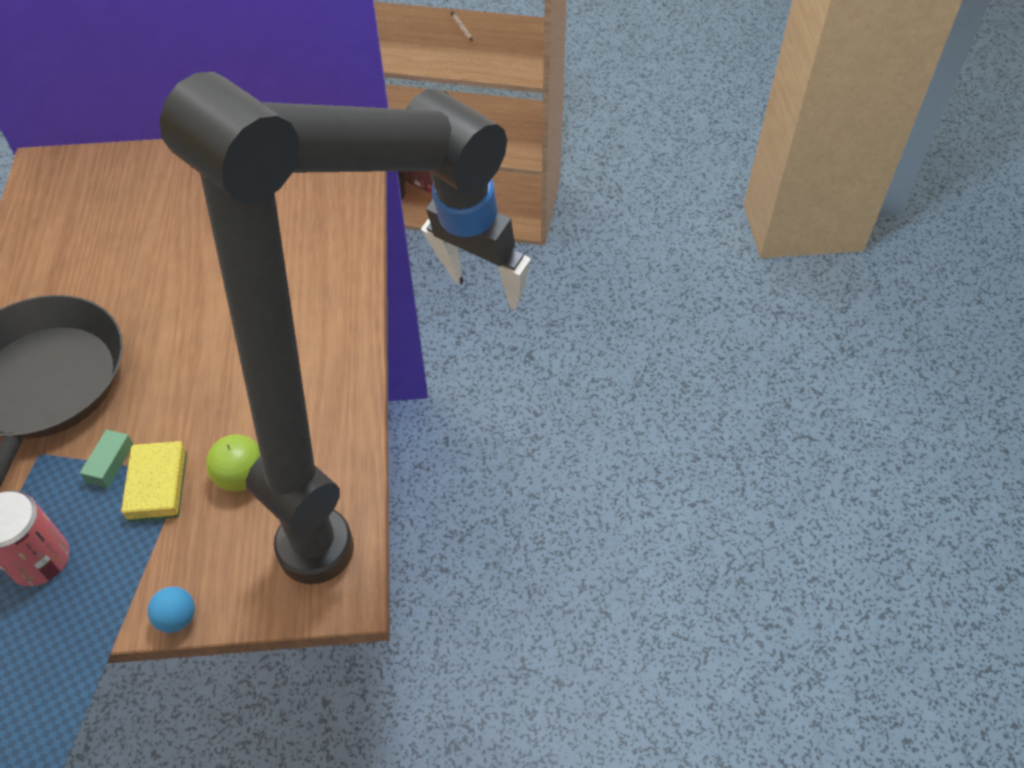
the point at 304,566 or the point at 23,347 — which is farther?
the point at 23,347

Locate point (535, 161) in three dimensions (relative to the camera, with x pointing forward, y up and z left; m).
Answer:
(2.457, 0.549, -0.058)

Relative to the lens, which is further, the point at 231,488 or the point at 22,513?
the point at 231,488

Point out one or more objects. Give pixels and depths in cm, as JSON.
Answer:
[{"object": "sponge", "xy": [154, 481], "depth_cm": 125.7}, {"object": "block", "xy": [106, 458], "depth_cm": 128.1}]

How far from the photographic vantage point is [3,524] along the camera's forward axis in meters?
1.130

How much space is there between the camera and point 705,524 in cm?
215.0

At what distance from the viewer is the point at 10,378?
4.547ft

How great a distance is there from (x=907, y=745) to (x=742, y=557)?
0.466 meters

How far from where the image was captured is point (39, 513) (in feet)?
3.779

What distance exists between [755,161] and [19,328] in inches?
72.25

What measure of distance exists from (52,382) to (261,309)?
26.62 inches

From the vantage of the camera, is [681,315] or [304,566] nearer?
[304,566]

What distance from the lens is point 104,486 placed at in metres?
1.281

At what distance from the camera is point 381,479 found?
1.287m

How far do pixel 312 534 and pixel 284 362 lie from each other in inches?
11.70

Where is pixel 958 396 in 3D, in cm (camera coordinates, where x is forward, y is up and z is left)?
(234.0, -2.9, -105.0)

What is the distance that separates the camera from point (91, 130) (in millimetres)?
1660

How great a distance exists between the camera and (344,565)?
1203mm
